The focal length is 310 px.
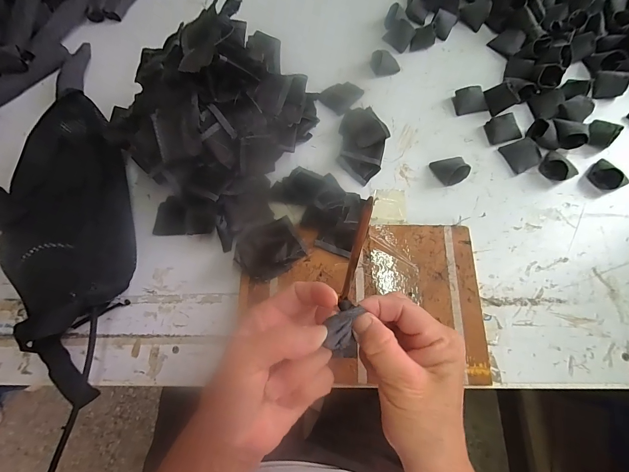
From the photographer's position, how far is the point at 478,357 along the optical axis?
33.2 cm

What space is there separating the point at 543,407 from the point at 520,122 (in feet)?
2.597

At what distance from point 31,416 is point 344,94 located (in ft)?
4.663

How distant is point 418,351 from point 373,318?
3.5cm

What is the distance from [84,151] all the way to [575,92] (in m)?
0.649

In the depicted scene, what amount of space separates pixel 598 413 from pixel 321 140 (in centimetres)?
99.3

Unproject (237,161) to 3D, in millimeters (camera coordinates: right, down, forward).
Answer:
(-92, -89, 369)

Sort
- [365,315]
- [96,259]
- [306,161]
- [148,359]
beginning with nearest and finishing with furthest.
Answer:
[365,315] < [96,259] < [148,359] < [306,161]

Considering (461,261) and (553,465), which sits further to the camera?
(553,465)

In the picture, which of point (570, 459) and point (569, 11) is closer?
point (569, 11)

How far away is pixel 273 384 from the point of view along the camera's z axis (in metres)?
0.192

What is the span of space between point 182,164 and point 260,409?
27.7 cm

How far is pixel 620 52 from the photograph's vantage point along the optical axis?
1.451 feet

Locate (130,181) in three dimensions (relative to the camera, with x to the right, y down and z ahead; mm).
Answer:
(-250, -74, 422)

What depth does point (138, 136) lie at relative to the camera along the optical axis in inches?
13.68

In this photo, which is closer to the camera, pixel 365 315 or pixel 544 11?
pixel 365 315

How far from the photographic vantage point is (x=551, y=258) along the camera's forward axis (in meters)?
0.378

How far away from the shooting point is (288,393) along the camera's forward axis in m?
0.196

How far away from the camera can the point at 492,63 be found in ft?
1.581

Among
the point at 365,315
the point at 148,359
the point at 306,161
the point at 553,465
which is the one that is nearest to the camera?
the point at 365,315

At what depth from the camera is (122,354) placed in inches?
13.79

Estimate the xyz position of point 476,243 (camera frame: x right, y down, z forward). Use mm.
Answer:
(201, 9, 384)

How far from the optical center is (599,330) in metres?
0.350
